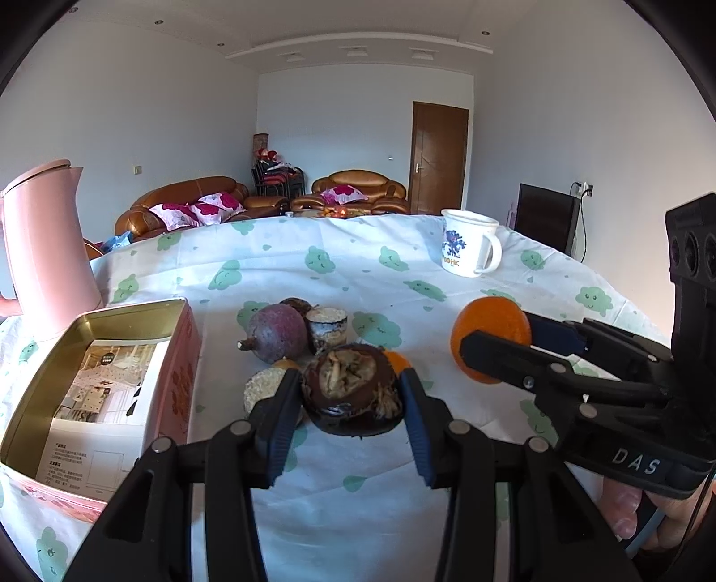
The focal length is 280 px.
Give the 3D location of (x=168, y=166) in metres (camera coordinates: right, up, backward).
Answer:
(-2.043, 1.571, -2.274)

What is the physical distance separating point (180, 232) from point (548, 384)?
499 millimetres

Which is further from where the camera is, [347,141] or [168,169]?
[347,141]

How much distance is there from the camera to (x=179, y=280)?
347 mm

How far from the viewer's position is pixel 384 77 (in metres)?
3.16

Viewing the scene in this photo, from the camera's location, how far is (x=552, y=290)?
0.35 m

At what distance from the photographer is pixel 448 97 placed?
3.17m

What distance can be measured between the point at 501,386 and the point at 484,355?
0.12 metres

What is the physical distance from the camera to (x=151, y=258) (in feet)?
1.13

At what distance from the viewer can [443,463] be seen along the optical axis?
0.215 ft

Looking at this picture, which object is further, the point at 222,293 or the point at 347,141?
the point at 347,141

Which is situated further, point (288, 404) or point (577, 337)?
point (577, 337)

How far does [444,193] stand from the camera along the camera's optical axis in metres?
3.94

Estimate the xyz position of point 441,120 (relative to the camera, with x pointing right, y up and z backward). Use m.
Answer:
(1.417, 2.901, -3.393)

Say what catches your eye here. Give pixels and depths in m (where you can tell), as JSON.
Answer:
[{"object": "dark husked fruit", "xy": [351, 387], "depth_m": 0.101}, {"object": "pale round slice", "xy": [264, 389], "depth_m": 0.150}, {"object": "cut stub", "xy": [329, 324], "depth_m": 0.219}, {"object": "cloth", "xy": [358, 461], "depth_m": 0.147}, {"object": "tin", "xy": [101, 381]}, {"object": "orange", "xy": [485, 329], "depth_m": 0.124}]

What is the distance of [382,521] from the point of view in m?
0.11

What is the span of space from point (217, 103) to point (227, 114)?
294 millimetres

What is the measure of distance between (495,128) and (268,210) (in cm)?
312.5
